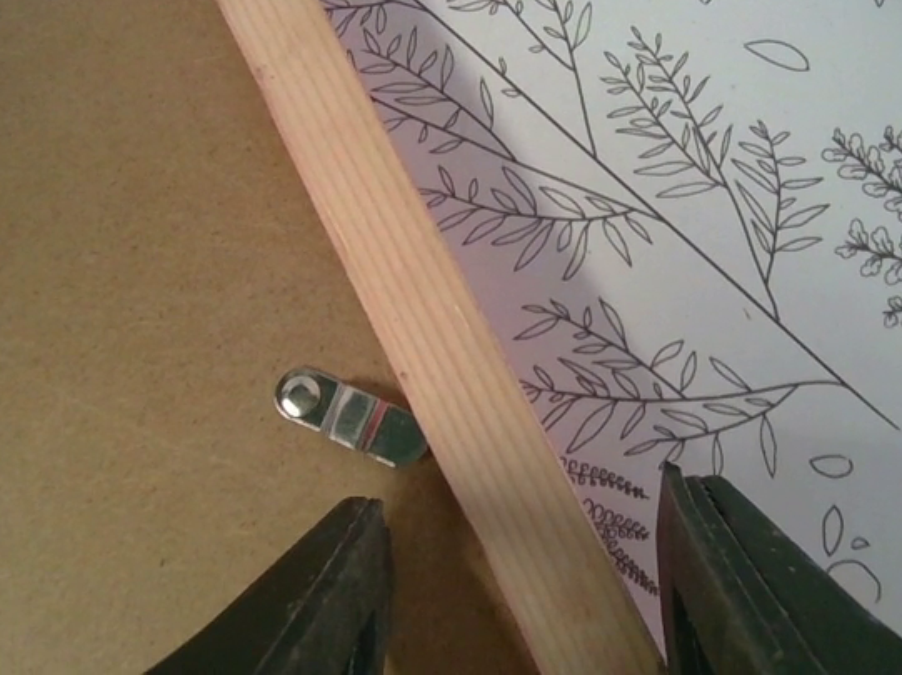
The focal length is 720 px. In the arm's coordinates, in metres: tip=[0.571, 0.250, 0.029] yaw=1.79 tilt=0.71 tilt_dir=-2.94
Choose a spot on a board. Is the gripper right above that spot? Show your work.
Board: pixel (14, 292)
Where the gripper would land: (522, 536)
Error right in the picture ≈ -0.083 m
Error up in the picture ≈ 0.037 m
Picture right, in the arm's axes = (cos(yaw), sin(yaw)) = (cos(1.79), sin(1.79)) = (-0.217, 0.976)
Picture up, in the arm's axes = (-sin(yaw), cos(yaw)) = (-0.976, -0.217)
Move = error right × picture right + error up × picture up = -0.083 × (-0.217, 0.976) + 0.037 × (-0.976, -0.217) = (-0.018, -0.089) m
Target = tip + move = (0.571, 0.250) + (-0.018, -0.089) = (0.553, 0.161) m
Distance to move = √((-0.018)² + (-0.089)²) = 0.091 m
Lined up (within 0.02 m)? 0.091 ≥ 0.02, so no
